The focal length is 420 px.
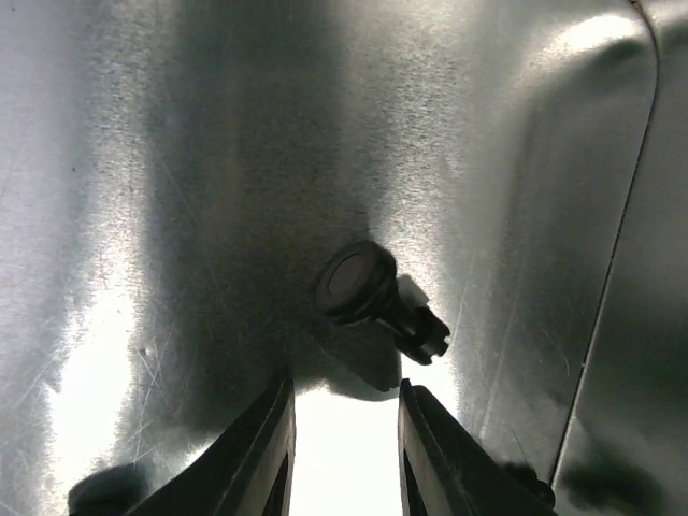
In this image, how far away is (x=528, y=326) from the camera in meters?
0.10

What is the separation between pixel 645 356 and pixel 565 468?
0.04m

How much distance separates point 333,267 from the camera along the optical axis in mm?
91

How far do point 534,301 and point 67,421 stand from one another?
4.31 inches

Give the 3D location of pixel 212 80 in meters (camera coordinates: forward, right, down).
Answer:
(0.078, -0.025, -0.034)

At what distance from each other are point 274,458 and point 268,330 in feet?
0.09

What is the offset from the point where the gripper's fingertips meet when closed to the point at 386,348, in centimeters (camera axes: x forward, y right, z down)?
(0.3, 0.9, -1.3)

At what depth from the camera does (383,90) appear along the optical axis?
84mm

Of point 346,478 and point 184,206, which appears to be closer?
point 184,206

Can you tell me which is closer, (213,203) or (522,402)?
(213,203)

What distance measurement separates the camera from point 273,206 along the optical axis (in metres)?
0.09

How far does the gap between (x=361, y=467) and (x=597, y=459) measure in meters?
0.06

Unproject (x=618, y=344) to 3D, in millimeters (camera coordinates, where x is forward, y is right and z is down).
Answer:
(102, 67, 20)

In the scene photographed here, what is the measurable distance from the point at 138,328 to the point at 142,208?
2.5 centimetres

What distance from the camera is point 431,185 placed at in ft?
0.30

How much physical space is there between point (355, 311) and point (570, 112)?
64 millimetres

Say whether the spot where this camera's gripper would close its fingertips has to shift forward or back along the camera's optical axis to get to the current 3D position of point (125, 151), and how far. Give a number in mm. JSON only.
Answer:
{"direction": "back", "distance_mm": 18}

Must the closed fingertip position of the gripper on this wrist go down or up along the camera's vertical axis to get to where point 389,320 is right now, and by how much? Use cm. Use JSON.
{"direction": "up", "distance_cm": 2.0}

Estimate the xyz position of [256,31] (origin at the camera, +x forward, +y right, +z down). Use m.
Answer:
(0.077, -0.016, -0.042)

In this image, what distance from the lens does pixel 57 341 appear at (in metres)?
0.09

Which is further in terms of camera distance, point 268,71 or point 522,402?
point 522,402

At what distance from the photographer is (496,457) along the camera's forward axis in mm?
113

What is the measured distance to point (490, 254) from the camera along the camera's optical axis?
0.319 feet

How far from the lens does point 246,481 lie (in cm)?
5.8

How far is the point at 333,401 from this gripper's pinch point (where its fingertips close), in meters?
0.005
